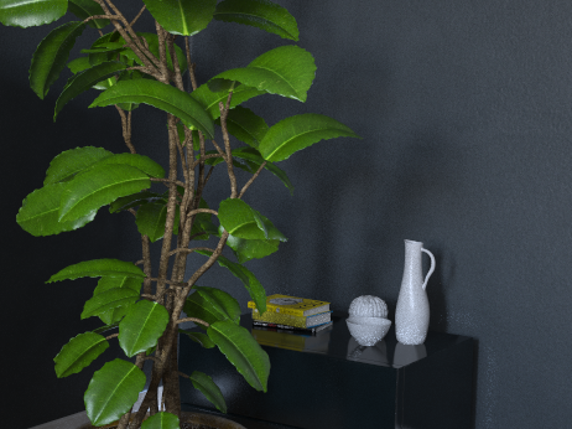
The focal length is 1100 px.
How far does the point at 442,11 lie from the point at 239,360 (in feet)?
4.49

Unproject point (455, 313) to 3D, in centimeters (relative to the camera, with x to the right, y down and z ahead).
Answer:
(48, 28, 310)

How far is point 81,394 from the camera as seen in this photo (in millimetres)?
3277

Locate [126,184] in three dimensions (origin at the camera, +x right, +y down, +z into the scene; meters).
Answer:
(-0.30, -0.06, 2.10)

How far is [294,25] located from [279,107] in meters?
1.04

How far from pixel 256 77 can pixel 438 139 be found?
137 centimetres

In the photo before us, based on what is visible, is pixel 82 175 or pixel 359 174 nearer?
pixel 82 175

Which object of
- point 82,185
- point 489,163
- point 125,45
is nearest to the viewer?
point 82,185

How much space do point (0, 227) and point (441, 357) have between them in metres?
1.21

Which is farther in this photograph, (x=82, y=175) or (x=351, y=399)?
(x=351, y=399)

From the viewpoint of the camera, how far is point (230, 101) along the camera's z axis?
2166 mm

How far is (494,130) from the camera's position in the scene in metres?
3.00

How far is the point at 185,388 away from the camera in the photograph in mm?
2961

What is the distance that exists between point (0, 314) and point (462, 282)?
1.26m

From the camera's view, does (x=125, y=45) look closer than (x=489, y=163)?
Yes

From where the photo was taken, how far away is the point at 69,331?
321 cm

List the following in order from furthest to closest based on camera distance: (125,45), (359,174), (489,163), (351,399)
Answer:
1. (359,174)
2. (489,163)
3. (351,399)
4. (125,45)

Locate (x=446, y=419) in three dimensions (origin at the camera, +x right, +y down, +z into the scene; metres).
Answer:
(0.42, 0.53, 2.88)

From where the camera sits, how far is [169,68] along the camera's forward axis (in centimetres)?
228

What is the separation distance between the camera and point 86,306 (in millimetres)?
2206

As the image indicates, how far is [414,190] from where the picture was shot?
314 cm

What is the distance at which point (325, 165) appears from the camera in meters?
3.30

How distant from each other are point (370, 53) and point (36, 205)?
121 cm
